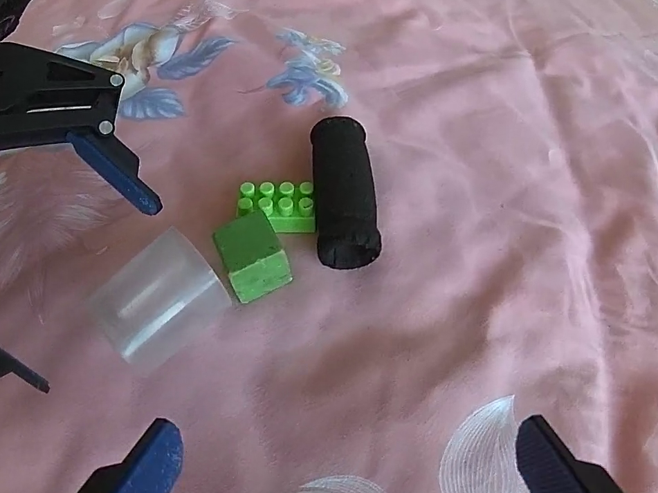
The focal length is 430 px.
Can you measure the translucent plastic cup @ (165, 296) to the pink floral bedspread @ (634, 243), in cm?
~28.6cm
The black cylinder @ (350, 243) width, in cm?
~3.1cm
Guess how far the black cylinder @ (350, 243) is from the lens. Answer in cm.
~20.0cm
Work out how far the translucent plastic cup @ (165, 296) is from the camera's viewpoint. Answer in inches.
~6.7in
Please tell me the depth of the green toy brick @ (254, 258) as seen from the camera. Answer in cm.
~19.5cm
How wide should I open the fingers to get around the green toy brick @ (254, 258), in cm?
~2.8cm
